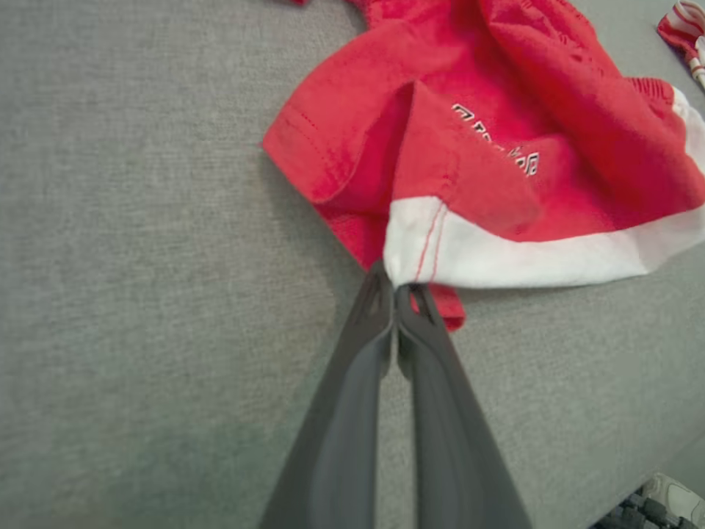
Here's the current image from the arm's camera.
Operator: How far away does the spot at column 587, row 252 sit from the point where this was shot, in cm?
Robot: 16.9 centimetres.
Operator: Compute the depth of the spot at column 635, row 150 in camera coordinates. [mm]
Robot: 154 millimetres.
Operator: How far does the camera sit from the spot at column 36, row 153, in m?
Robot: 0.116 metres.
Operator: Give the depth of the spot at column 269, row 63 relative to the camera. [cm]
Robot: 15.3 centimetres.
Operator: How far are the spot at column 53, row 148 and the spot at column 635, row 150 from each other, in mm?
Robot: 234 millimetres.
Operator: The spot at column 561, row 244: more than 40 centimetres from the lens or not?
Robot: No.
